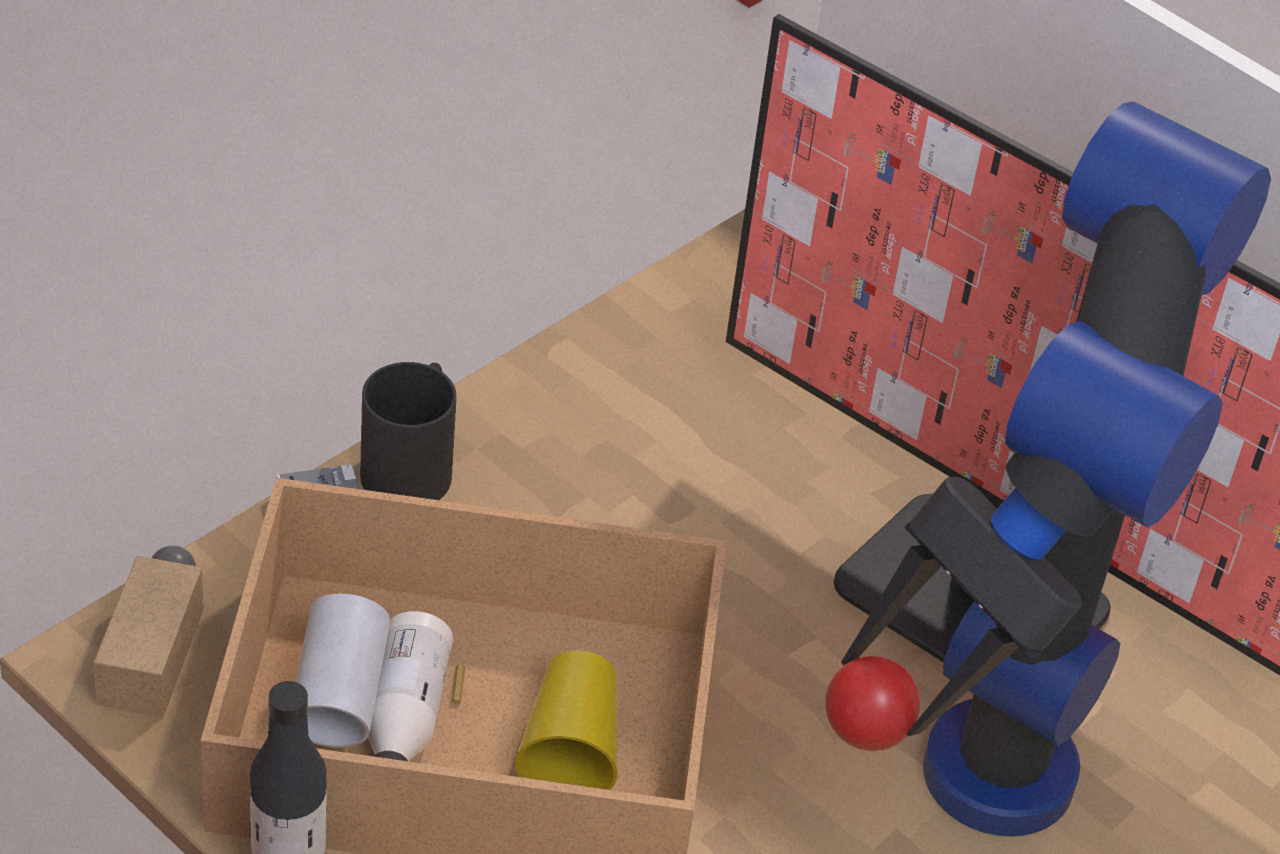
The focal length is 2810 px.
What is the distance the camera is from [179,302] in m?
3.967

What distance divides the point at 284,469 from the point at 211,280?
391mm

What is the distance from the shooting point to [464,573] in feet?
8.268

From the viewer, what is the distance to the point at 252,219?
4106mm

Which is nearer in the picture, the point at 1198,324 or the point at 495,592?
the point at 1198,324

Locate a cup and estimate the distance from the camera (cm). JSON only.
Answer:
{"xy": [573, 724], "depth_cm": 234.5}

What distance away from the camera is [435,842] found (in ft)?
7.605

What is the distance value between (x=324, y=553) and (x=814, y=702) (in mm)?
458

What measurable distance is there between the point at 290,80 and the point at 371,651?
2.124 m

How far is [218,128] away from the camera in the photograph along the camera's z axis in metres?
4.248

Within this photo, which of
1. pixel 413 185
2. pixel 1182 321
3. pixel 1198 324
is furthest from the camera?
pixel 413 185

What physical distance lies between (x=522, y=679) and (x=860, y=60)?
61.9 cm

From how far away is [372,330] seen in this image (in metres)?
3.960

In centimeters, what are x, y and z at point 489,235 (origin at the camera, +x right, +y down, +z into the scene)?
(-22.1, -28.1, 412.7)

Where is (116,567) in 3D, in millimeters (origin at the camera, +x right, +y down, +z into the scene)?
(-671, 180, 3603)

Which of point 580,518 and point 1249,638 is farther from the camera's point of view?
point 580,518

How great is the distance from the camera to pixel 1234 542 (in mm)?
2347

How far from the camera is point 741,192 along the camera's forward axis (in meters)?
4.247
